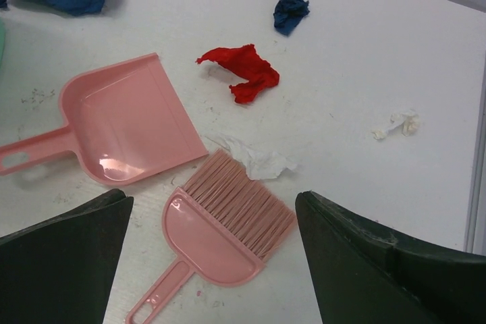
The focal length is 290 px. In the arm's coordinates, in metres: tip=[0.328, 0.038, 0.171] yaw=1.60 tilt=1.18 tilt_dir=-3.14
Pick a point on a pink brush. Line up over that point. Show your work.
Pink brush: at (229, 223)
Spot straight below the gripper: (207, 226)
Error right in the picture ≈ 0.023 m
Error up in the picture ≈ 0.003 m
Picture right, in the arm's axes = (cos(yaw), sin(yaw)) = (cos(1.60), sin(1.60)) = (-0.029, 1.000)
Picture up, in the arm's axes = (-sin(yaw), cos(yaw)) = (-1.000, -0.029)
Move = error right * picture right + error up * picture up = 0.023 * (-0.029, 1.000) + 0.003 * (-1.000, -0.029) = (-0.004, 0.023) m
Target = tip + move = (0.328, 0.038) + (-0.004, 0.023) = (0.324, 0.061) m
Length of the move = sqrt((-0.004)^2 + 0.023^2) = 0.023 m
Lined up before moving (within 0.02 m)? 0.023 >= 0.02, so no
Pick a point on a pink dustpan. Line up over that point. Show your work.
Pink dustpan: at (127, 131)
Spot straight below the gripper: (207, 226)
Error right in the picture ≈ -0.091 m
Error up in the picture ≈ 0.106 m
Picture right, in the arm's axes = (cos(yaw), sin(yaw)) = (cos(1.60), sin(1.60)) = (-0.029, 1.000)
Picture up, in the arm's axes = (-sin(yaw), cos(yaw)) = (-1.000, -0.029)
Move = error right * picture right + error up * picture up = -0.091 * (-0.029, 1.000) + 0.106 * (-1.000, -0.029) = (-0.103, -0.094) m
Target = tip + move = (0.328, 0.038) + (-0.103, -0.094) = (0.225, -0.056) m
Length of the move = sqrt((-0.103)^2 + (-0.094)^2) = 0.139 m
Lined up before moving (within 0.02 m)? 0.139 >= 0.02, so no
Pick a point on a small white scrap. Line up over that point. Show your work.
Small white scrap: at (264, 163)
Spot straight below the gripper: (207, 226)
Error right in the picture ≈ 0.063 m
Error up in the picture ≈ 0.066 m
Picture right, in the arm's axes = (cos(yaw), sin(yaw)) = (cos(1.60), sin(1.60)) = (-0.029, 1.000)
Picture up, in the arm's axes = (-sin(yaw), cos(yaw)) = (-1.000, -0.029)
Move = error right * picture right + error up * picture up = 0.063 * (-0.029, 1.000) + 0.066 * (-1.000, -0.029) = (-0.068, 0.061) m
Target = tip + move = (0.328, 0.038) + (-0.068, 0.061) = (0.260, 0.099) m
Length of the move = sqrt((-0.068)^2 + 0.061^2) = 0.091 m
Lined up before moving (within 0.02 m)? 0.091 >= 0.02, so no
